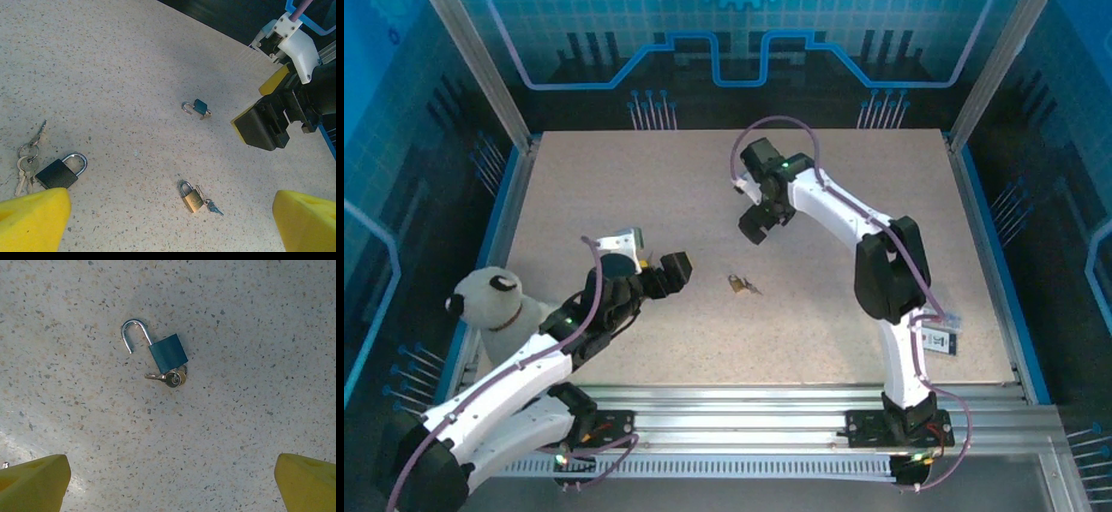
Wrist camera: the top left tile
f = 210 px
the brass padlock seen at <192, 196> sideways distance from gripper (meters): right by 0.031
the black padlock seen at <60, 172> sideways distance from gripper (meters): left by 0.118
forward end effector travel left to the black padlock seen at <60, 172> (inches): 4.0
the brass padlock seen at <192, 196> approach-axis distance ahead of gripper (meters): 0.144
